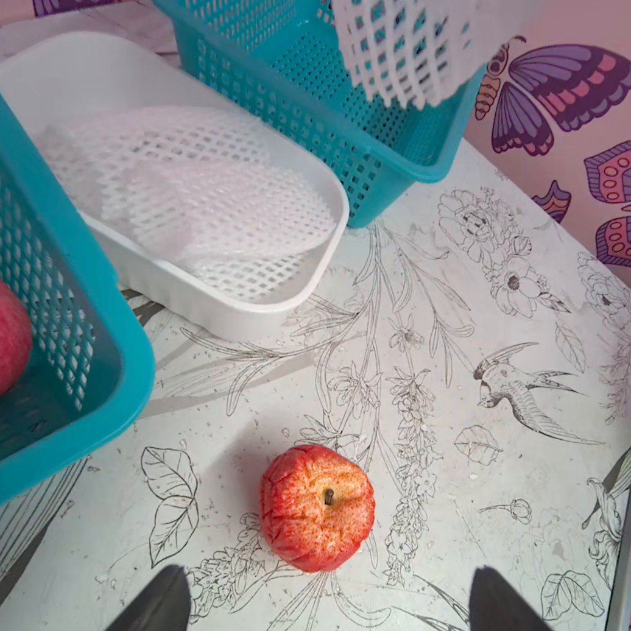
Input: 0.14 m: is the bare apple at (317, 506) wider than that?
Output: no
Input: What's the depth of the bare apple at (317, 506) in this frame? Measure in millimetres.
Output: 223 mm
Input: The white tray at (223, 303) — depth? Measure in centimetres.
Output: 25.3 cm
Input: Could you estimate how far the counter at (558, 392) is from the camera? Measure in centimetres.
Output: 42.2 cm
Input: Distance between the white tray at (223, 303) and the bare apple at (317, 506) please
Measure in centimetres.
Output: 12.6 cm
